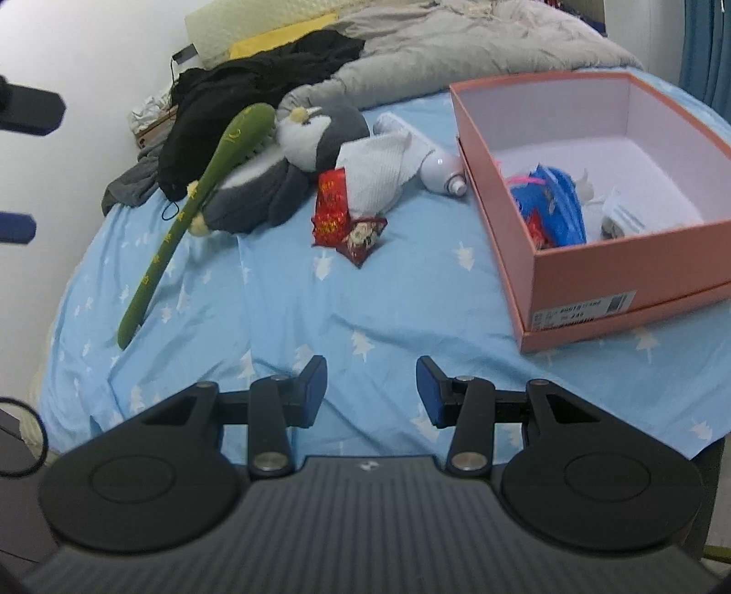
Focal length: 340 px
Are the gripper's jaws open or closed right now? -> They're open.
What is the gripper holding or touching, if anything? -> Nothing.
Okay, how far behind the pink open box at [607, 260] does the surface at [418, 166] sit? -> 9.5 inches
Tell me the distance between the grey quilt at [457, 50] and the long green plush stick at [192, 201]. -> 23.6 inches
From where the camera sits, does the long green plush stick at [192, 201] lie nearer than the blue bag at [553, 210]? Reply YES or NO. -> NO
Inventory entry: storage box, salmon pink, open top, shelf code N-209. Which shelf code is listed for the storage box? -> The storage box is listed under shelf code N-209.
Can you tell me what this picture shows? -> A black two-fingered gripper faces a bed with a light blue patterned sheet, on which lie soft toys, a long green plush item, some small red and brown objects, rumpled bedding and an open salmon-pink box with a few things inside.
7 inches — is the spot at [441, 171] closer than that to the camera? Reply YES or NO. -> NO
